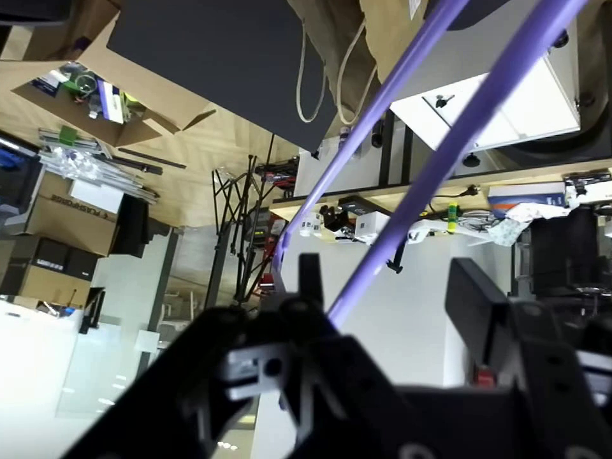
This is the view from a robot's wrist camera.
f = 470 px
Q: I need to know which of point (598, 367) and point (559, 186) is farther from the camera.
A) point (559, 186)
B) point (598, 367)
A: A
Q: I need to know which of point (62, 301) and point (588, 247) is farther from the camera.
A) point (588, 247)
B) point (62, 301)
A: B
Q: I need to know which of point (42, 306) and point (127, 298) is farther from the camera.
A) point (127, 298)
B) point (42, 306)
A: A
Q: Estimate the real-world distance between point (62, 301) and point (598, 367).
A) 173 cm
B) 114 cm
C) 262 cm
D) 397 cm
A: D
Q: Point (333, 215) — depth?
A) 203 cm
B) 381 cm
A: A
